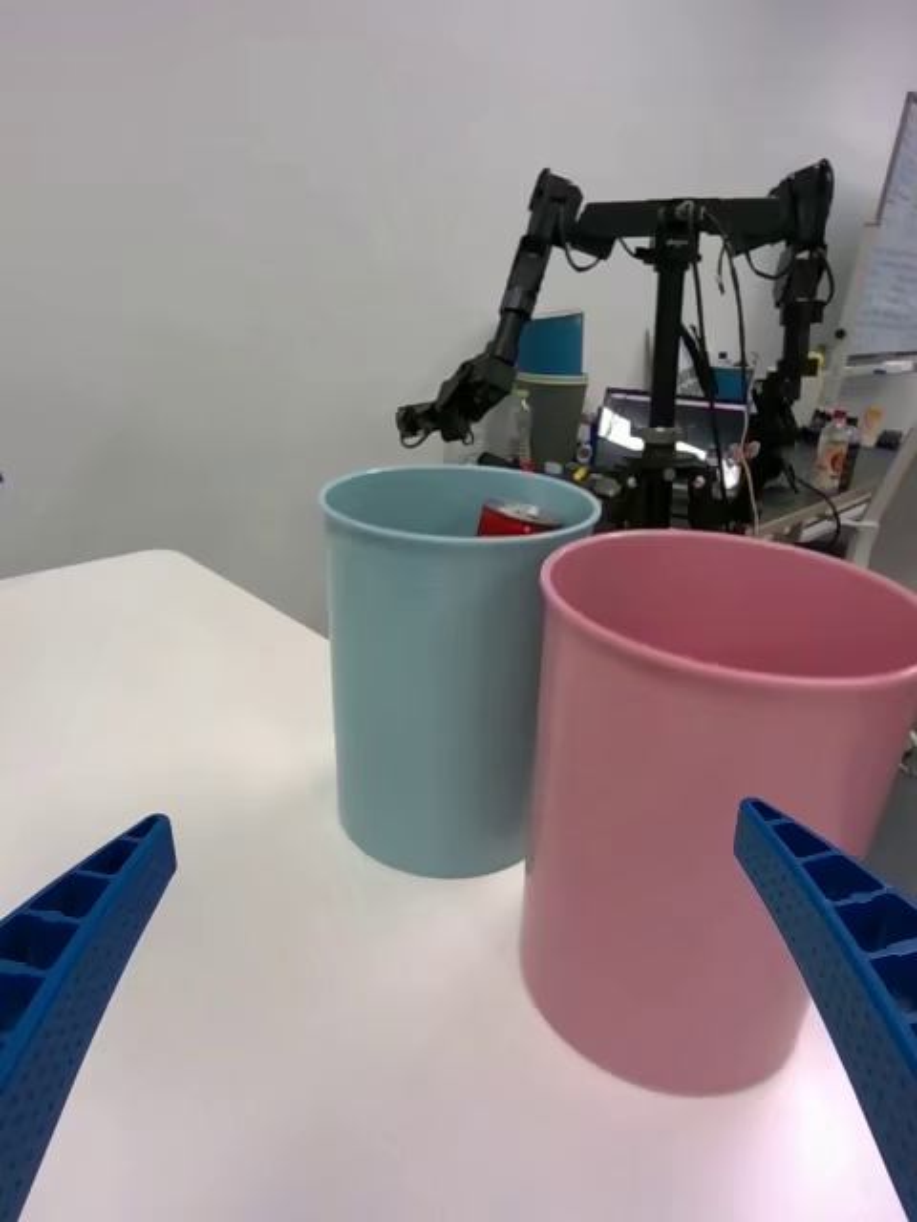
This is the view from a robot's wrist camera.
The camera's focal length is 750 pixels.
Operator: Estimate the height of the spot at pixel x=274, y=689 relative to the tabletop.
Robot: 0.0cm
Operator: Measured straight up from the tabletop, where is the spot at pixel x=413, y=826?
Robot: 3.8cm
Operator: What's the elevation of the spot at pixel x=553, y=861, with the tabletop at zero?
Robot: 9.9cm
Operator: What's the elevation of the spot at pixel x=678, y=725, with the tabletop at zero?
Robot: 19.7cm
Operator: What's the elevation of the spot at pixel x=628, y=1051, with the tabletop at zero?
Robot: 2.0cm
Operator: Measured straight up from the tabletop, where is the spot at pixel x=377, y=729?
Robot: 10.0cm
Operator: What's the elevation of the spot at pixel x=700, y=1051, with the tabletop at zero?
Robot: 3.2cm
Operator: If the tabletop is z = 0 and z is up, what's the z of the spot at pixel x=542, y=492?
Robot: 21.3cm
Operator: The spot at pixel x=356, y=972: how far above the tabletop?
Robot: 0.0cm
